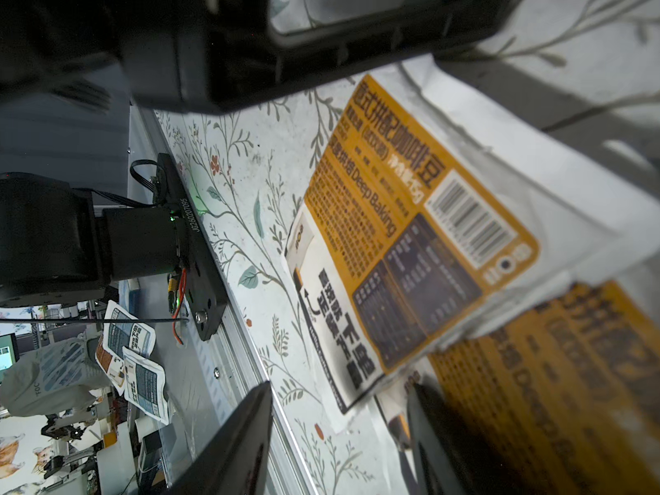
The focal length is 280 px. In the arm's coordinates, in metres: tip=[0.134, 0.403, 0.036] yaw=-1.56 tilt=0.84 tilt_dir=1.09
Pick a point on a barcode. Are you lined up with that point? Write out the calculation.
Barcode: at (475, 227)
Spot straight below the gripper: (375, 381)
Gap right in the image ≈ 0.036 m
Gap up in the image ≈ 0.057 m
Image right, in the arm's axes = (cos(yaw), sin(yaw)) = (cos(-1.56), sin(-1.56)) = (0.011, -1.000)
Image up, in the arm's axes = (-sin(yaw), cos(yaw)) = (1.000, 0.011)
Move = gap right × image right + gap up × image up = 0.036 × (0.011, -1.000) + 0.057 × (1.000, 0.011) = (0.057, -0.035) m
Target = tip + move = (0.134, 0.403) + (0.057, -0.035) = (0.191, 0.368) m
Length of the move = √(0.057² + (-0.035)²) = 0.067 m
Lined up (within 0.02 m)? 0.067 ≥ 0.02, so no
